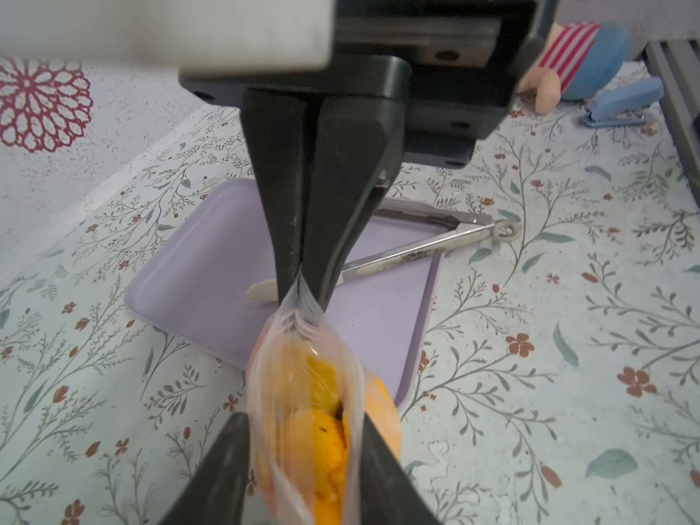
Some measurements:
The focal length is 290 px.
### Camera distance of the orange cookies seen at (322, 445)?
The range from the camera to the orange cookies seen at (322, 445) is 8.5 cm.

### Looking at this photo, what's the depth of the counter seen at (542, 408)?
The distance from the camera to the counter seen at (542, 408) comes out to 20.9 cm.

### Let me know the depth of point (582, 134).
The z-distance from the camera to point (582, 134) is 37.8 cm.

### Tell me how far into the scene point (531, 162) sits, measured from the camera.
Point (531, 162) is at a depth of 35.9 cm.

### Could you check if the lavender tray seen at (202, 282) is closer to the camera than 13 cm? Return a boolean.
false

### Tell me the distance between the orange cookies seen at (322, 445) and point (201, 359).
The actual distance between the orange cookies seen at (322, 445) and point (201, 359) is close to 20.5 cm.

